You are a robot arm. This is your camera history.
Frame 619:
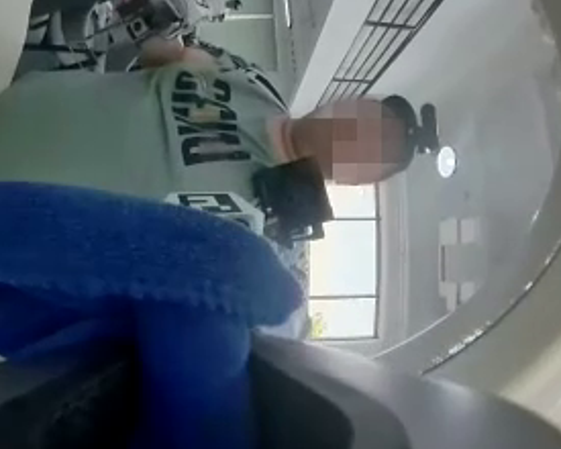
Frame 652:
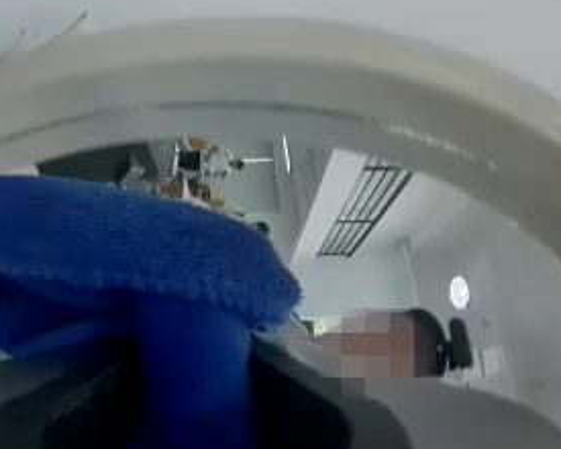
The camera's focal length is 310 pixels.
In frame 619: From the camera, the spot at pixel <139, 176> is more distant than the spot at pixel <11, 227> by 47.0 cm.
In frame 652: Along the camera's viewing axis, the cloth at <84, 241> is 6.8 cm out.
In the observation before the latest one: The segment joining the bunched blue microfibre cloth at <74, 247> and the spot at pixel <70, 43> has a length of 153.3 cm.
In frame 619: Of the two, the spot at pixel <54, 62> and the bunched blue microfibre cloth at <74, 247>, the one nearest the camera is the bunched blue microfibre cloth at <74, 247>.
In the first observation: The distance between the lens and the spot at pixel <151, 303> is 8.0 cm.
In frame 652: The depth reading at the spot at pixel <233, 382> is 8.3 cm.
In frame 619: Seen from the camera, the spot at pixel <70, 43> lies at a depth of 102.8 cm.
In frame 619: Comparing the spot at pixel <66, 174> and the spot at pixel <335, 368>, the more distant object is the spot at pixel <66, 174>.
